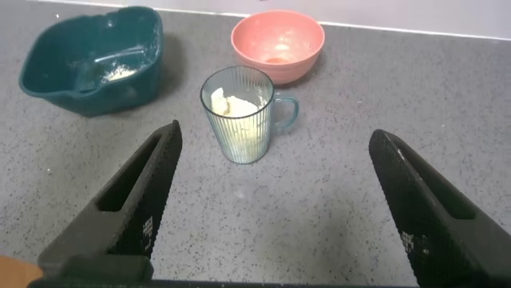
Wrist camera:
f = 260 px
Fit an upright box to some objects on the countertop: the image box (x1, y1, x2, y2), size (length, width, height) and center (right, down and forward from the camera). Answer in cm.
1. clear glass mug: [200, 66, 299, 164], [10.2, 8.6, 10.4], [-0.9, -3.1, 34.5] cm

